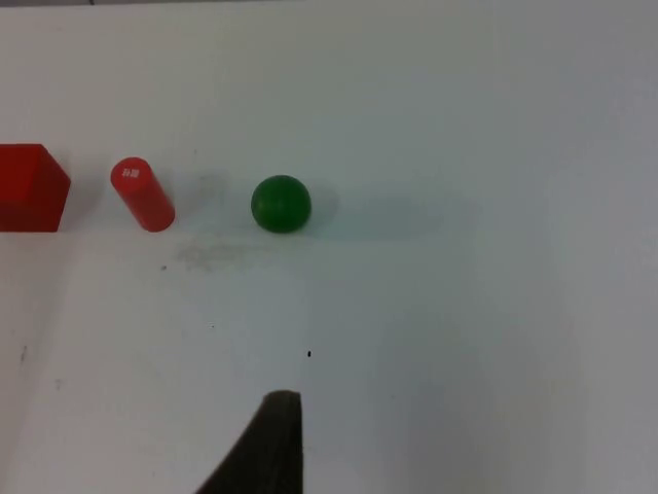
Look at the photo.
- To sit in the horizontal centre of the image, should the red cube at pixel [35, 185] move right or left?
- Right
- Horizontally in the photo, is the path from the red cube at pixel [35, 185] to the red cylinder to the right or to the left?
- Right
- To bring the red cylinder to the green ball, is the motion to the right or to the left in the image?
- Right
- Would the green ball turn out too wide for fingers spreading to 2.1 centimeters?
- Yes
- Would the red cylinder be narrow enough for fingers opened to 4.4 centimeters?
- Yes
